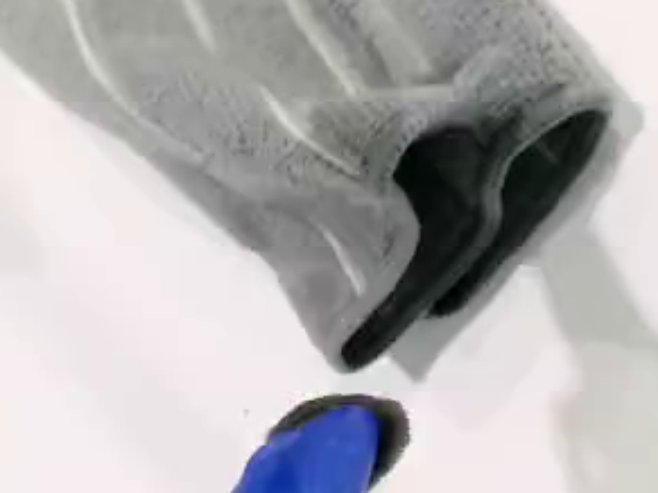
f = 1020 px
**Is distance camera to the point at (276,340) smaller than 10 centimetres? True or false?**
False.

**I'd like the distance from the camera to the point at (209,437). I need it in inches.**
Around 11.2 inches.

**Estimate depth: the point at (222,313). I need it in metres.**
Around 0.276 metres.

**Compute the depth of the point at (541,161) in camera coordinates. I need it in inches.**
Around 8.0 inches.

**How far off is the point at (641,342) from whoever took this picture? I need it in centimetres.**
Around 21.2 centimetres.

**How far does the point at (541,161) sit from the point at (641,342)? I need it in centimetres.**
Around 4.5 centimetres.

